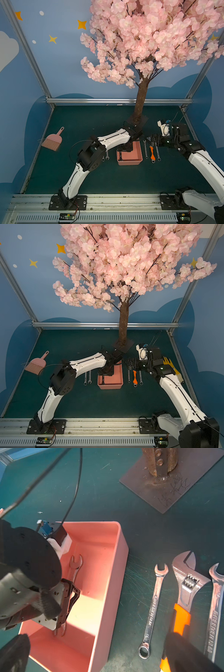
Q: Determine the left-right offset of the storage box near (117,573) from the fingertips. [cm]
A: Right: 4.0 centimetres.
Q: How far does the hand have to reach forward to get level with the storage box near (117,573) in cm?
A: About 15.3 centimetres.
